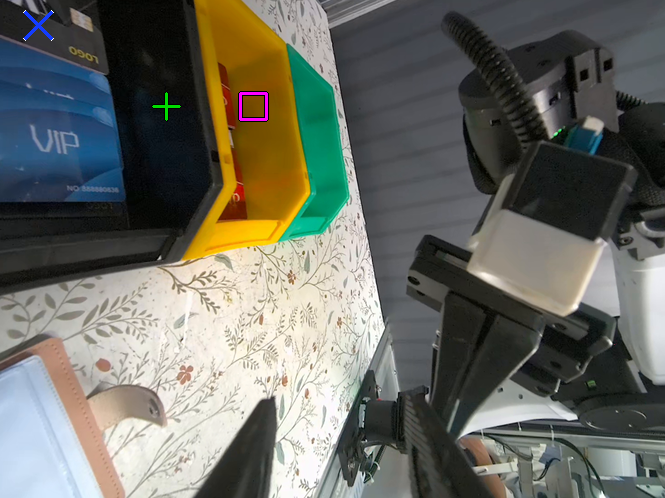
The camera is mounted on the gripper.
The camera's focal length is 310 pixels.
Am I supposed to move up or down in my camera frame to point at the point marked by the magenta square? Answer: Up.
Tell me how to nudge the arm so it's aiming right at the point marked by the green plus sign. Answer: Left by 10.7 cm, up by 7.0 cm.
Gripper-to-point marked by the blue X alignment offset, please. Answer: Left by 15.6 cm, up by 10.9 cm.
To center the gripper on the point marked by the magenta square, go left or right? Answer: Left.
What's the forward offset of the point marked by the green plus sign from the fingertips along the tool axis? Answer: Around 14.3 cm.
